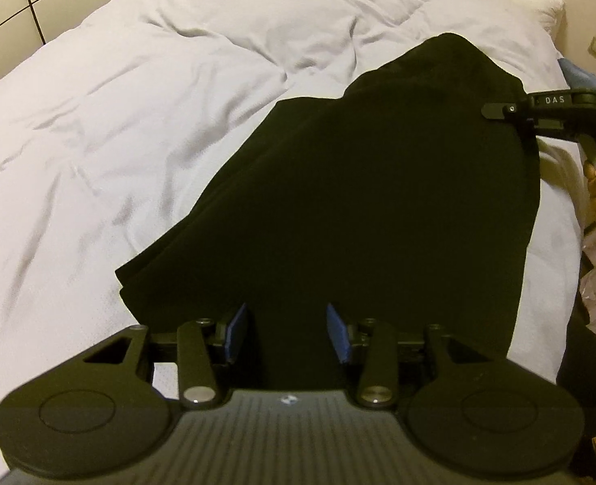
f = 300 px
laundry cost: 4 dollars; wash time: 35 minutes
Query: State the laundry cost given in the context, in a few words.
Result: 4 dollars
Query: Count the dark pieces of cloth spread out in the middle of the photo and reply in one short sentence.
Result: There is one dark piece of cloth.
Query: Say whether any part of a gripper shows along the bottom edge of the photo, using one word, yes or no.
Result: Yes
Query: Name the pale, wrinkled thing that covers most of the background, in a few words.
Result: A white bed sheet or duvet
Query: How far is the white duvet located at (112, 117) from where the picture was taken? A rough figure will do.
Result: 0.31 m
